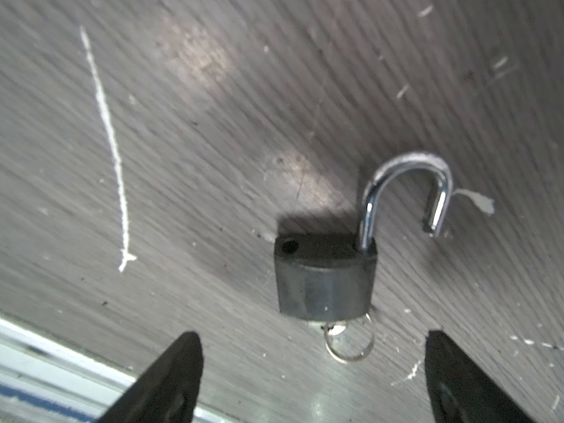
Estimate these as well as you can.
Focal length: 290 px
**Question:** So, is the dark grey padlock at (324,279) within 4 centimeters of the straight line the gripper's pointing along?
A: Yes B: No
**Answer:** A

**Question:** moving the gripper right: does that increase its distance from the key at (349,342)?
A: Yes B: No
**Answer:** B

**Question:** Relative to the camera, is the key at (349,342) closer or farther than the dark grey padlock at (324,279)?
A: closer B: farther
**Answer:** B

